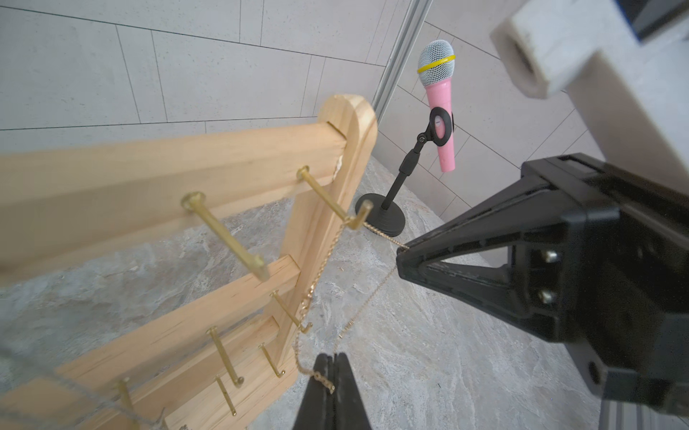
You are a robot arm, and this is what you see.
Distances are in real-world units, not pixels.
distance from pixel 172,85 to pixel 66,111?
Roughly 135 millimeters.

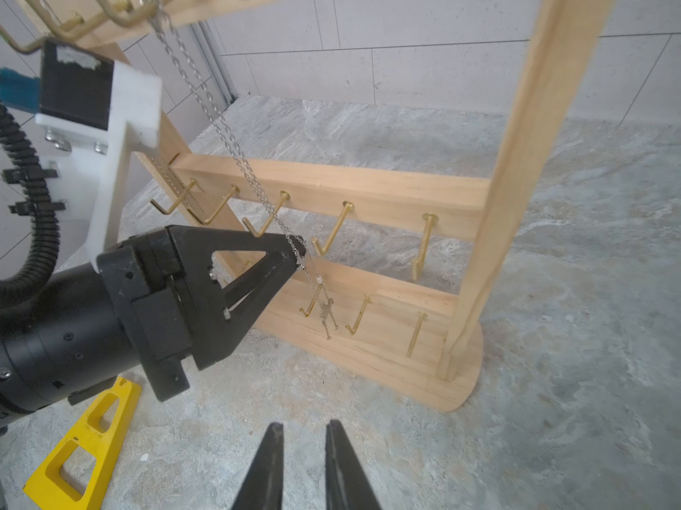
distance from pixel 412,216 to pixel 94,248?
Roughly 146 millimeters.

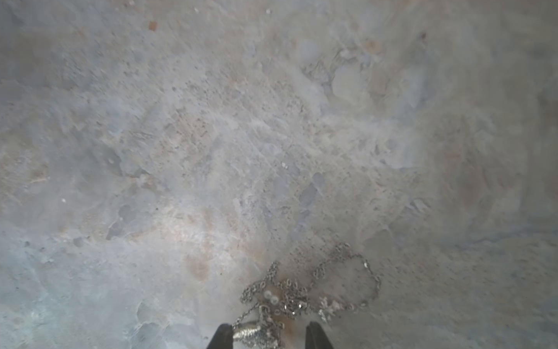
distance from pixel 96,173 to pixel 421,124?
Roughly 141 millimeters.

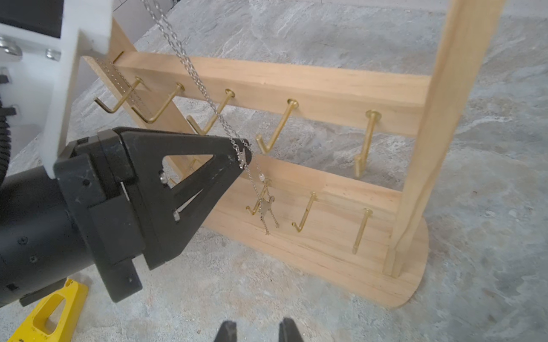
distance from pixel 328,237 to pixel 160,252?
Roughly 167 millimeters.

